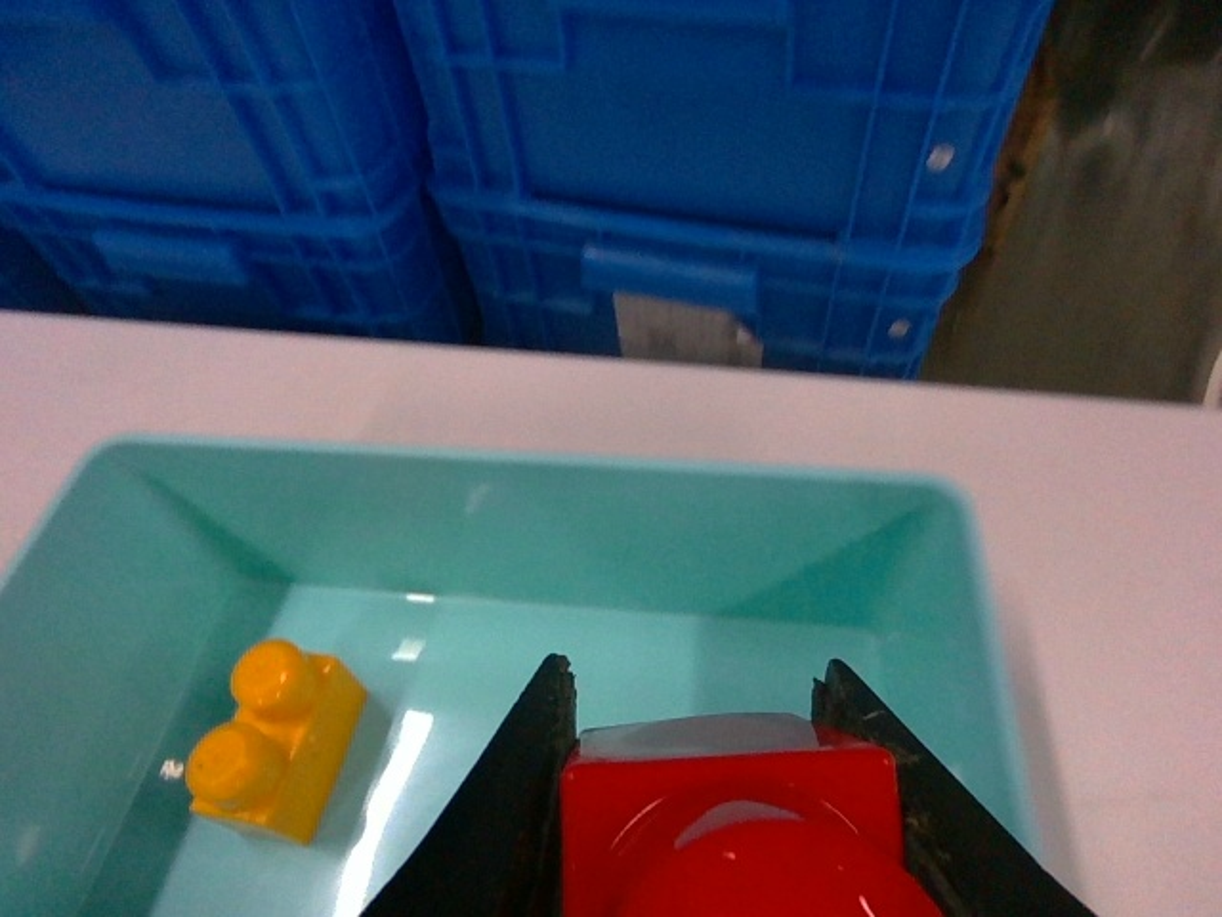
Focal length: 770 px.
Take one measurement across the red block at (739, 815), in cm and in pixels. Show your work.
Real span ≈ 3.2 cm
Endpoints: (562, 815), (902, 815)
Apparent span = 902 - 562 = 340 px
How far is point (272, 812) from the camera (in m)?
0.27
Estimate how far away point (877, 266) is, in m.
0.40
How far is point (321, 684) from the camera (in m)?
0.29
